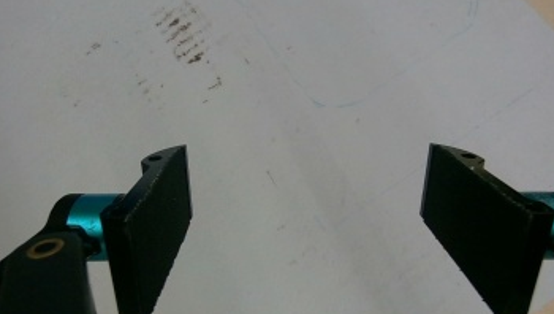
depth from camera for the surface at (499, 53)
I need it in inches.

11

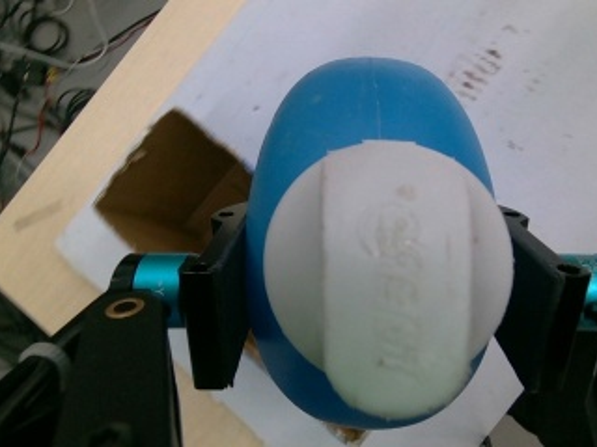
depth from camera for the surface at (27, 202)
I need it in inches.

21

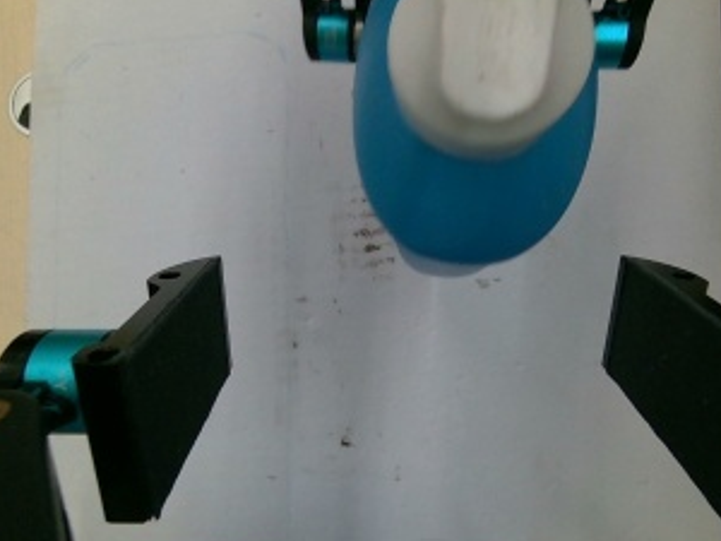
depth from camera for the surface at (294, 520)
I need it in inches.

14

